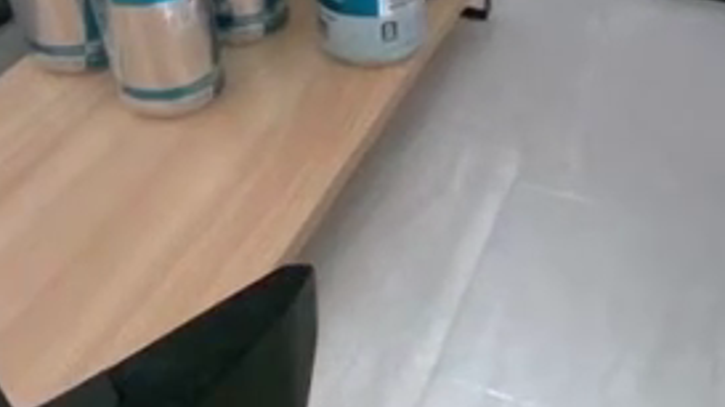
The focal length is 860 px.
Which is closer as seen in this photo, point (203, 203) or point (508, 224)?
point (203, 203)

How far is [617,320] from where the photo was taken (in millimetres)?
378

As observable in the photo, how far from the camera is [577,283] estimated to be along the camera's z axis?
0.394 meters

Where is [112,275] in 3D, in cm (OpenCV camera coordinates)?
(-9.5, 2.7, 34.7)

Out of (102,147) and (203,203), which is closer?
(203,203)

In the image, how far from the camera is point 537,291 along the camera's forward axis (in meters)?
0.392

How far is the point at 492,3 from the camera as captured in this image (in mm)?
566

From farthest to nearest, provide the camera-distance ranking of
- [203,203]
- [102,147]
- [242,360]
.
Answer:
[102,147], [203,203], [242,360]

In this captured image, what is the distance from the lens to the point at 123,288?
1.123ft

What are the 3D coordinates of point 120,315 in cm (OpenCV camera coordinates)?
(-8.8, 4.1, 33.3)

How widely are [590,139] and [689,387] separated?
0.159 meters

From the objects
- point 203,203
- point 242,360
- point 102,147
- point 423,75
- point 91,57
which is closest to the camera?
point 242,360

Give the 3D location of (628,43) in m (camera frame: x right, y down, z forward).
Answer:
(0.169, -0.101, 0.527)

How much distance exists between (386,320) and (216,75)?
0.144 m

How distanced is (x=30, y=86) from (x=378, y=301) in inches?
8.01

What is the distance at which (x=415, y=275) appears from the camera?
40.4 centimetres

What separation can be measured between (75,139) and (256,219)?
10.3 centimetres

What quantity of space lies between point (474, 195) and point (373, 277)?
7.3 cm

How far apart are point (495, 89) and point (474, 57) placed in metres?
0.034

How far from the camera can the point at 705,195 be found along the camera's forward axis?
0.429 metres

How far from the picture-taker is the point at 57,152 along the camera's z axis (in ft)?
1.316

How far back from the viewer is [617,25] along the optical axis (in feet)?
1.779

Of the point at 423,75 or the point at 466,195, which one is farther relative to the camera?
the point at 423,75
